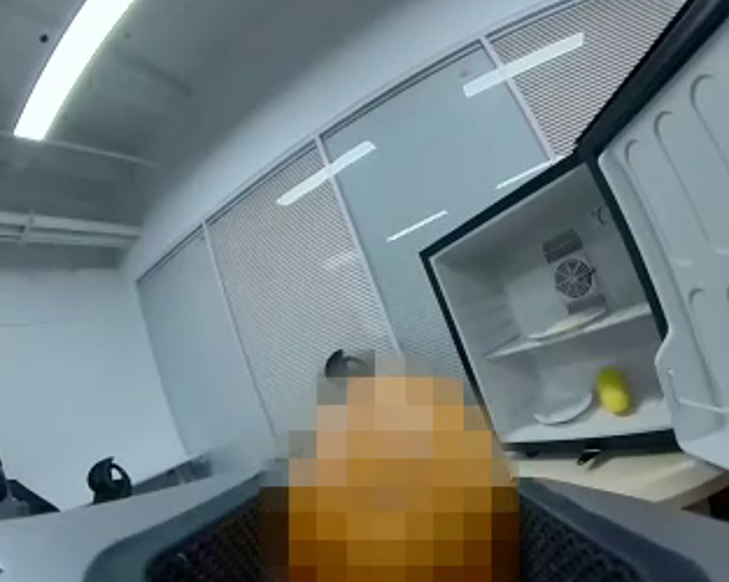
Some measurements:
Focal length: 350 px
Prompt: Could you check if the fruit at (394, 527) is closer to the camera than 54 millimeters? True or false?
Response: False.

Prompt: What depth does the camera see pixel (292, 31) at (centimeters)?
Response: About 215.3 centimeters.

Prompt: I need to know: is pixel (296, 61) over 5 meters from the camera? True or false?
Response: False.

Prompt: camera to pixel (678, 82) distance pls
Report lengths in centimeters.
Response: About 21.8 centimeters.

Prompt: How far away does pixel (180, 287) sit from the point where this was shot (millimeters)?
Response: About 2655 millimeters.

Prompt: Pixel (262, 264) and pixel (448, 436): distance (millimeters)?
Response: About 2272 millimeters.

